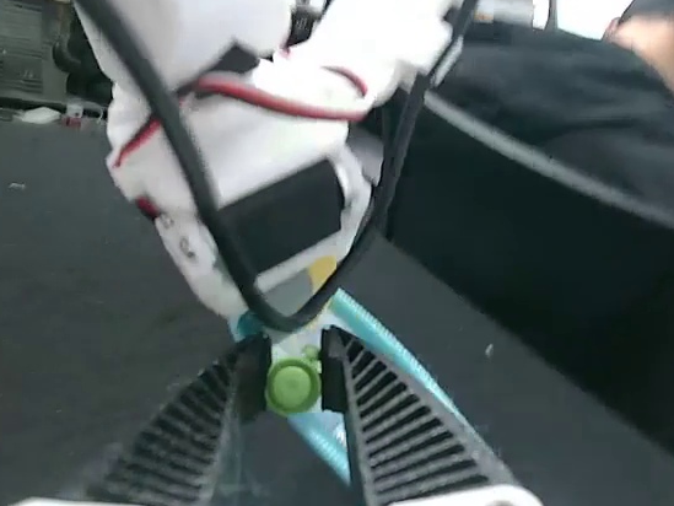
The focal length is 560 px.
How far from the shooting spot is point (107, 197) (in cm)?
46.6

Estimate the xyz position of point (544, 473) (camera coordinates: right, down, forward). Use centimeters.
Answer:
(13.1, 14.0, 35.7)

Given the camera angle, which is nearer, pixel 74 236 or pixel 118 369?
pixel 118 369

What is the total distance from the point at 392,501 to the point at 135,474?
3.8 cm

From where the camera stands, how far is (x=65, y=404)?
0.938 ft

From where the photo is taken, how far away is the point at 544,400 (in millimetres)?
421

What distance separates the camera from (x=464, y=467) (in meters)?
0.086

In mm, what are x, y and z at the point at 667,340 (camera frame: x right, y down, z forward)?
(344, 91, 587)

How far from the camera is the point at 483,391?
1.333 ft

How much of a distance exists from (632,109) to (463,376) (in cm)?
34.7

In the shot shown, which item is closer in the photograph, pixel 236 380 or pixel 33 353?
pixel 236 380

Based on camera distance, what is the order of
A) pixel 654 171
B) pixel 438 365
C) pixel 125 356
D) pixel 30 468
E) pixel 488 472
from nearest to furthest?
pixel 488 472 < pixel 30 468 < pixel 125 356 < pixel 438 365 < pixel 654 171

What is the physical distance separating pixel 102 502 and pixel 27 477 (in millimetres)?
214

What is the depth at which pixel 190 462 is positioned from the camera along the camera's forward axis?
8.7cm

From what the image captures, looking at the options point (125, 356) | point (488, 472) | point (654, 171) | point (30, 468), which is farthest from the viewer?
point (654, 171)

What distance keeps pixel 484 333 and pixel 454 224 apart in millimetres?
216

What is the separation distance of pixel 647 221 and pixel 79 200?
511 millimetres

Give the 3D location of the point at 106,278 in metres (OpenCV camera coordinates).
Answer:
(-0.157, 0.017, 0.378)

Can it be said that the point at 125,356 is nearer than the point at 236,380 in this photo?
No

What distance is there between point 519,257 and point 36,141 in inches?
19.82

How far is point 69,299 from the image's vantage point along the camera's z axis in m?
0.350

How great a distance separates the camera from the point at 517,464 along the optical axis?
13.99 inches

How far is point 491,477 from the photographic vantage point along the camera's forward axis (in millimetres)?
84
